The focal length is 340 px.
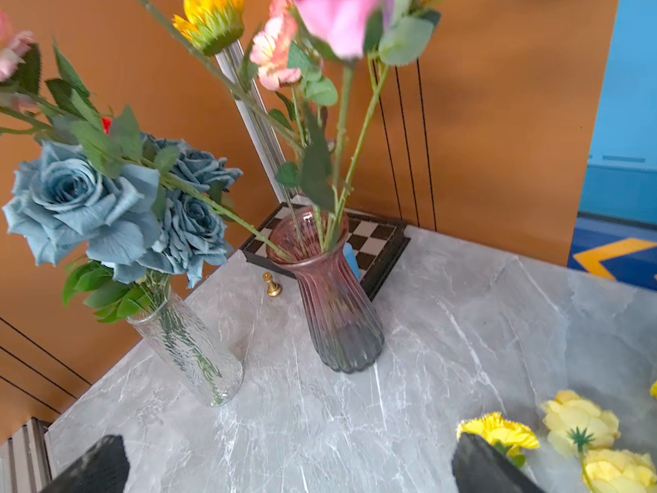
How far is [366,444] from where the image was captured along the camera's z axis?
1.365ft

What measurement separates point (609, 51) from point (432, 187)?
274 millimetres

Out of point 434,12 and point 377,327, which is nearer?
point 434,12

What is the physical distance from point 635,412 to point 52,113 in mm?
596

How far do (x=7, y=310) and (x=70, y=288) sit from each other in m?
0.314

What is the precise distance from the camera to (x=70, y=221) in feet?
0.705

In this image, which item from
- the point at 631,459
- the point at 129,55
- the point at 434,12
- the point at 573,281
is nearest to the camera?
the point at 434,12

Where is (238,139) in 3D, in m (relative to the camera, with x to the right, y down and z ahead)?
(-0.219, -0.236, 0.796)

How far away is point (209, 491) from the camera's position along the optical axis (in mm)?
421

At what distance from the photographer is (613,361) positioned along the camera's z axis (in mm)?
418

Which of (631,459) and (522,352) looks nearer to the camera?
(631,459)

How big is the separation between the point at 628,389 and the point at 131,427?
0.671 m

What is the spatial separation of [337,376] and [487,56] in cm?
42.7

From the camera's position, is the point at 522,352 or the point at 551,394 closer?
the point at 551,394

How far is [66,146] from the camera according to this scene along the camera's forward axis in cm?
23.4

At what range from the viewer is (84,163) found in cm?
22.4

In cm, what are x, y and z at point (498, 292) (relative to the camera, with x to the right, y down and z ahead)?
(24.0, 6.2, 52.0)

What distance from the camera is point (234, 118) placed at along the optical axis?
77.6 cm

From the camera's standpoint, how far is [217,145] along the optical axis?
0.759m

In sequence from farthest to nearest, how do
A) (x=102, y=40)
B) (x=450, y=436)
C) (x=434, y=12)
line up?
(x=102, y=40) > (x=450, y=436) > (x=434, y=12)

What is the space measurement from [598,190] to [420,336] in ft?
0.888

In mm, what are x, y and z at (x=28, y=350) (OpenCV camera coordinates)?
(-568, 183, 573)

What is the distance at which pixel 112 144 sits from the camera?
245 millimetres
